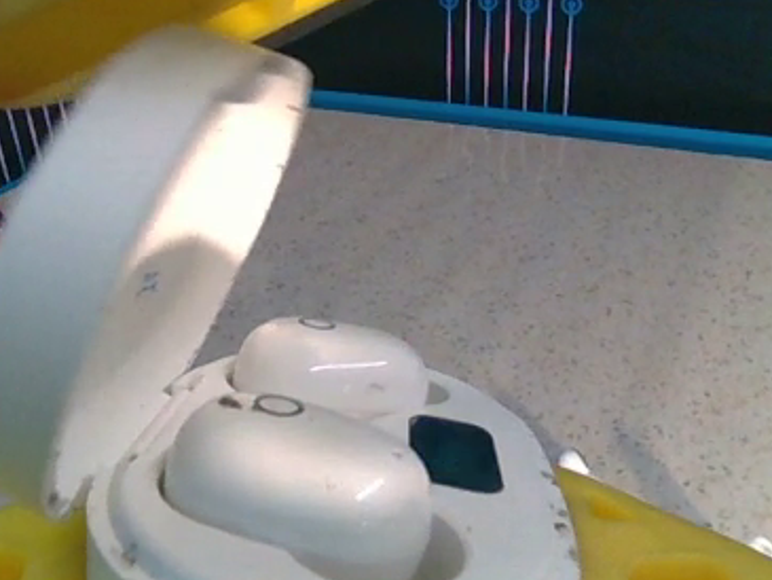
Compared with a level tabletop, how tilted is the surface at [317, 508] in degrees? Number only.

32

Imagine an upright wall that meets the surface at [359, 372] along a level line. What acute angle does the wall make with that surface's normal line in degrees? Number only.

36

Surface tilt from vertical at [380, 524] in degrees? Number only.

38

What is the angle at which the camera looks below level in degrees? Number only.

30

